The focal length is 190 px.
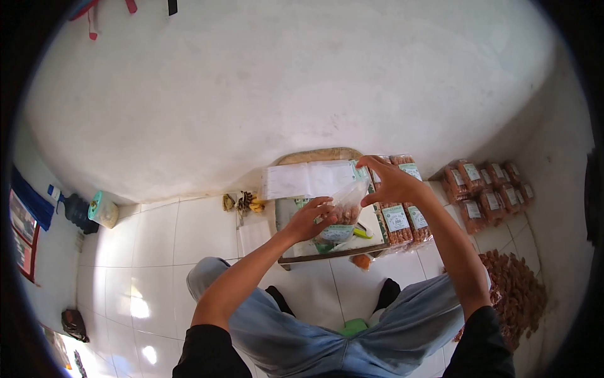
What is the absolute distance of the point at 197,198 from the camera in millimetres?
1007

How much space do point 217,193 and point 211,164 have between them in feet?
0.73

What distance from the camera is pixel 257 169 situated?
2.822 feet

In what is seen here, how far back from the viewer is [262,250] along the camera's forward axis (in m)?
0.40

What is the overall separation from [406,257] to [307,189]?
1.728 feet

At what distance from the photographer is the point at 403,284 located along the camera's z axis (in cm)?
66.8

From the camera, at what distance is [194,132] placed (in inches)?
25.97

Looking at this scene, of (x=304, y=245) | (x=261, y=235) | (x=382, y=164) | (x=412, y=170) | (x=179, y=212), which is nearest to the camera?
(x=382, y=164)

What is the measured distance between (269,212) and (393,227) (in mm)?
562

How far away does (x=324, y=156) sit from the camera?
2.561 ft

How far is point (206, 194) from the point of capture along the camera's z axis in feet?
3.24

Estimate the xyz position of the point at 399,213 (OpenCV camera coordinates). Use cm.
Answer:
(37.3, 6.7, 69.6)

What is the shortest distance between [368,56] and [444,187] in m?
0.81

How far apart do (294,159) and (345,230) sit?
384 millimetres

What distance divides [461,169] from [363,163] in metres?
0.81

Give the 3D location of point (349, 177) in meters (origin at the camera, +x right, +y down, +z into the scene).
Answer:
(0.176, -0.075, 0.756)

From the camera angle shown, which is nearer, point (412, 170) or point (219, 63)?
point (219, 63)

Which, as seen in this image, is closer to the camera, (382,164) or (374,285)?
(382,164)

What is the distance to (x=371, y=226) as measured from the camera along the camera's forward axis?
64.6 centimetres

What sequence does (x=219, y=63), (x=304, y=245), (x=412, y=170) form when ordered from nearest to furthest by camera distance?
(x=219, y=63), (x=304, y=245), (x=412, y=170)

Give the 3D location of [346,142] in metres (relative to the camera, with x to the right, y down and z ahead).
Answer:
(0.168, -0.218, 0.746)

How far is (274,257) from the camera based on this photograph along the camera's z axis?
398mm

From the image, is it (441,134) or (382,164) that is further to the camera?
(441,134)
